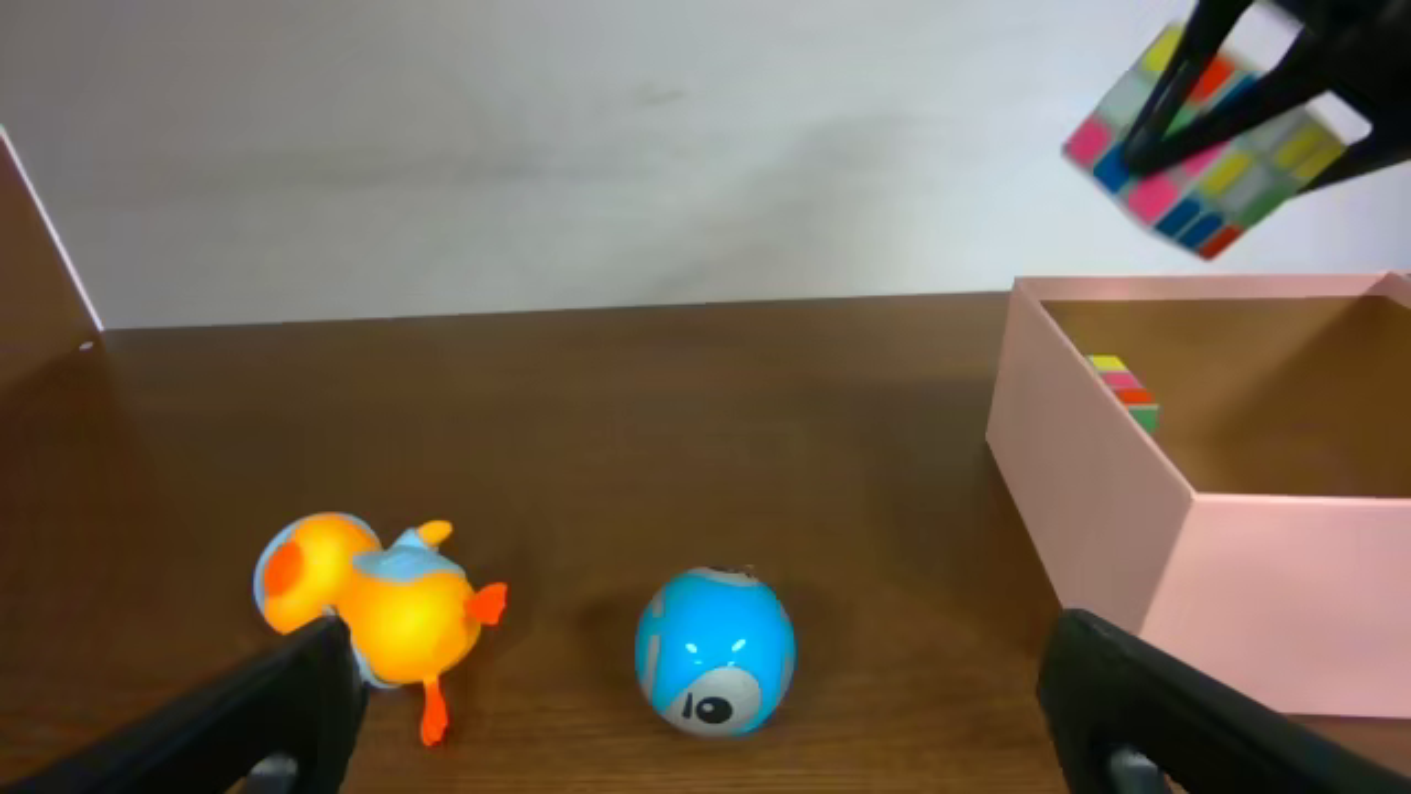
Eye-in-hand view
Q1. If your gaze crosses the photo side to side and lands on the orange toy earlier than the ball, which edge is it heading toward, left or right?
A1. right

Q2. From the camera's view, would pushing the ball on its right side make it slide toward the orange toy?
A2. yes

